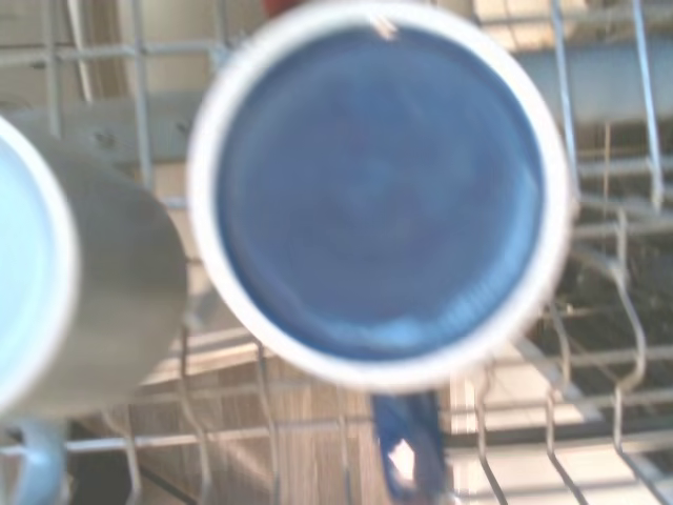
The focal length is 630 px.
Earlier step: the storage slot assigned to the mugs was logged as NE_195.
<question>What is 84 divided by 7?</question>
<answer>It is 12.</answer>
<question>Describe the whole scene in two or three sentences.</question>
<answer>A round blue mug with a white ring around its edge sits on a metal wire rack, with its blue handle pointing toward the bottom of the photo. Part of a grey mug with a light blue handle is at the left edge. The view is blurry, and brown, white and dark areas show through the wires.</answer>
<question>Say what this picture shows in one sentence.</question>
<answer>It is a blurry close-up of two mugs on a wire rack, one blue with a white rim and the other grey with a light blue handle.</answer>
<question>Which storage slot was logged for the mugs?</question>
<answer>The logged storage slot was NE_195.</answer>
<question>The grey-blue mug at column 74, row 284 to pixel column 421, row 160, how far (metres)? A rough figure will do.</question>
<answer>Around 0.08 m</answer>
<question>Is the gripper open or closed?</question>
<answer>I can't tell, because no gripper fingers are visible in the photo.</answer>
